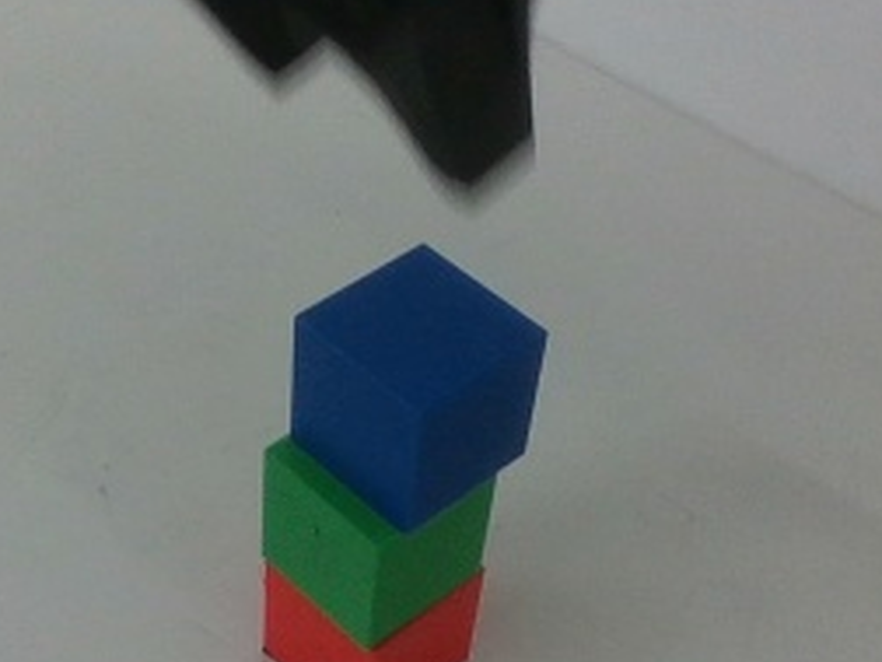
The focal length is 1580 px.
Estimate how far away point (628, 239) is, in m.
0.690
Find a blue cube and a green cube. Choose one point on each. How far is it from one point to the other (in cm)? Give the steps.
Blue cube: pixel (411, 348), depth ≈ 41.9 cm
Green cube: pixel (372, 572), depth ≈ 45.0 cm
Difference in the image plane ≈ 6.3 cm
Depth difference = 45.0 - 41.9 = 3.1 cm
Straight-line distance = √(difference in the image plane² + depth difference²) = √(6.3² + 3.1²) = 7.0 cm
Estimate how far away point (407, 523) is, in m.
0.438
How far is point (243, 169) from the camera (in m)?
0.706
